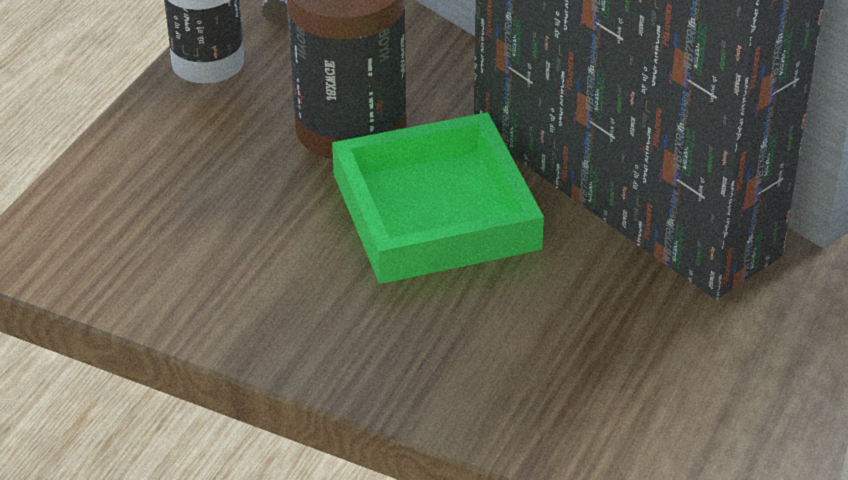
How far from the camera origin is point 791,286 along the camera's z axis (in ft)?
3.161

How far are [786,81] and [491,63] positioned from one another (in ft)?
0.614

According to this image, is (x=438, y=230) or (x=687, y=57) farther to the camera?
(x=438, y=230)

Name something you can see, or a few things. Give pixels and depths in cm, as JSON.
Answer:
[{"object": "tray", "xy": [436, 197], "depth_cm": 101.3}]

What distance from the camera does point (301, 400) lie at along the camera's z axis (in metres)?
0.906

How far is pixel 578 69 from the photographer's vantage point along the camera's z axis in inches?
37.71

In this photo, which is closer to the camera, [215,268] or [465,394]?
[465,394]

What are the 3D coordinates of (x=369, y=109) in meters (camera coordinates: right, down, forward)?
(-0.030, -0.071, 1.020)

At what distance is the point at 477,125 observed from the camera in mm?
1029

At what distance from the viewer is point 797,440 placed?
88.5cm

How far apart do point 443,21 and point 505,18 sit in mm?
155

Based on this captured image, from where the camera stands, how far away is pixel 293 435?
921mm

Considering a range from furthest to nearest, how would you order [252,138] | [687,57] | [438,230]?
[252,138] → [438,230] → [687,57]

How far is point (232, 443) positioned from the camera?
6.955ft

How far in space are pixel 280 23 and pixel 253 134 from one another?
0.346 ft

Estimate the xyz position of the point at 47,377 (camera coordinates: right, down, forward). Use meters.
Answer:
(-0.439, 0.160, 2.198)

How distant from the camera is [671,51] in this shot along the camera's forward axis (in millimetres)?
894

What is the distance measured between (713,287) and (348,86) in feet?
0.727
